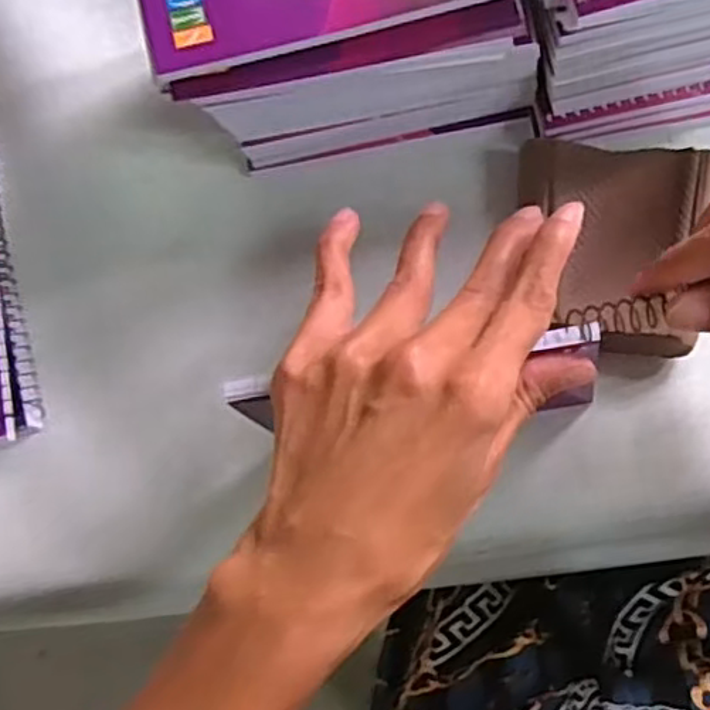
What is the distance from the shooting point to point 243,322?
39.4cm

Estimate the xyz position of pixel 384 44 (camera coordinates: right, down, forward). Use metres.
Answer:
(0.014, -0.113, 0.313)

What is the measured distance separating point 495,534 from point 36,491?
7.86 inches

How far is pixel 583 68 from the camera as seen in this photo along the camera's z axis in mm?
337

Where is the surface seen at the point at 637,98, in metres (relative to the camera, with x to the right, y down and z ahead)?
(0.127, -0.114, 0.356)

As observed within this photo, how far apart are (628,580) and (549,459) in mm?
143

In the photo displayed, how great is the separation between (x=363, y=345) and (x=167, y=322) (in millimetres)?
148

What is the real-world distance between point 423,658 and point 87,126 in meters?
0.324

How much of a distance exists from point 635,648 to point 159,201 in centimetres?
33.1

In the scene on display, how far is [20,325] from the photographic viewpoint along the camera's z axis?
409 millimetres

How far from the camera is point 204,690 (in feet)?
0.854

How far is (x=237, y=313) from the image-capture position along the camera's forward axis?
39.5cm

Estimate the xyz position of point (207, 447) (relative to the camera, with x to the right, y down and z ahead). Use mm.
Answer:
(-59, 41, 387)

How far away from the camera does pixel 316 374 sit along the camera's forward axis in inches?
10.70

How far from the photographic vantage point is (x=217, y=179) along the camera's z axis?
405 millimetres

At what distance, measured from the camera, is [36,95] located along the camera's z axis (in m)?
0.431

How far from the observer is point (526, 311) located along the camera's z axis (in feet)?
0.892
